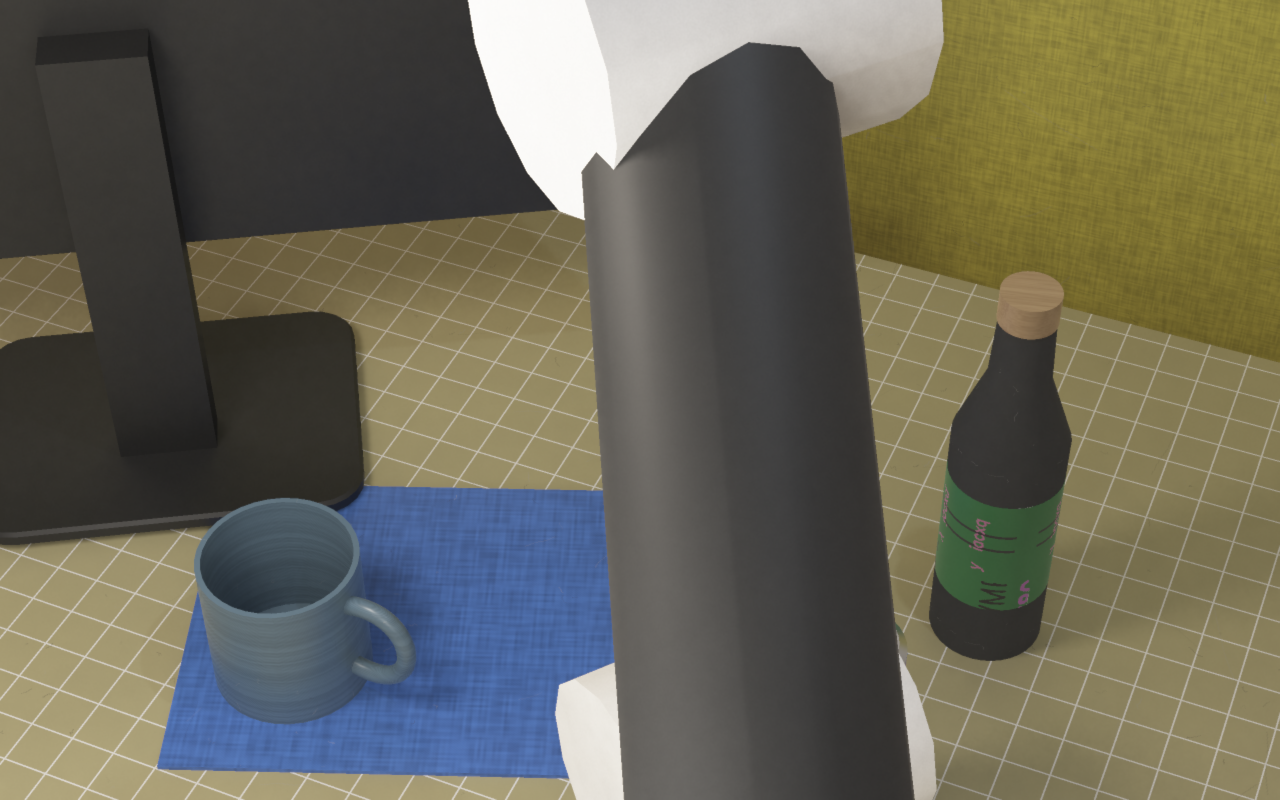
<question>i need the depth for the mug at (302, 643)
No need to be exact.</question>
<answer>~1156 mm</answer>
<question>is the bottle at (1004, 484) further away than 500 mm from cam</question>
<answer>Yes</answer>
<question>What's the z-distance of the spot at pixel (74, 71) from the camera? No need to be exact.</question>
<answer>~1148 mm</answer>
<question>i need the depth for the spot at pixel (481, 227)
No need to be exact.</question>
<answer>~1500 mm</answer>
